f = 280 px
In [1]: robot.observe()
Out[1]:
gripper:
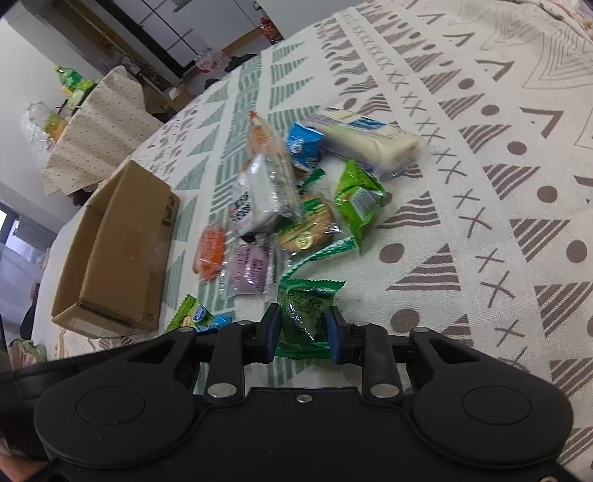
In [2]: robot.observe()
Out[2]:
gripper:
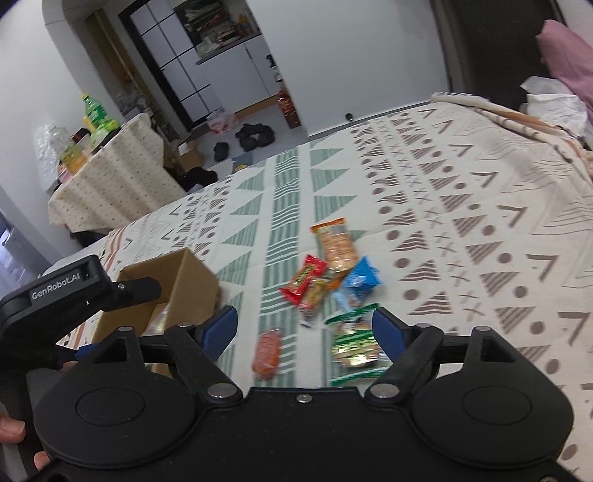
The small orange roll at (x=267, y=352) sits 28.9cm from the camera.
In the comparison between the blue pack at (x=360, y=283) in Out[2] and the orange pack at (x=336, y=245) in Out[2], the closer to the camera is the blue pack.
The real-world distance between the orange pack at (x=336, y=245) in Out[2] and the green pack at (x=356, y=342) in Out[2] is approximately 13.6cm.
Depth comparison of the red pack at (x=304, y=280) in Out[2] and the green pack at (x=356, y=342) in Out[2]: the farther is the red pack.
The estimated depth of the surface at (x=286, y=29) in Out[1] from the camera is 115.1cm.
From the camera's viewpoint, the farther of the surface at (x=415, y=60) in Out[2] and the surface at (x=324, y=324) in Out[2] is the surface at (x=415, y=60) in Out[2].
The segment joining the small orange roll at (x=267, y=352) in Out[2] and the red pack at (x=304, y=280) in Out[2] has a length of 10.0cm.
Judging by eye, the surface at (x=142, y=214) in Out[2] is 92.5cm from the camera.
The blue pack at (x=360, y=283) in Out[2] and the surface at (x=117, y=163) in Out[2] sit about 92.5cm from each other.
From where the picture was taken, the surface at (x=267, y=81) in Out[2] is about 231.8cm away.
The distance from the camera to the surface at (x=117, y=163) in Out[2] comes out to 77.9cm.
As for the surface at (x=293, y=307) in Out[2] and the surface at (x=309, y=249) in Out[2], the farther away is the surface at (x=309, y=249) in Out[2].
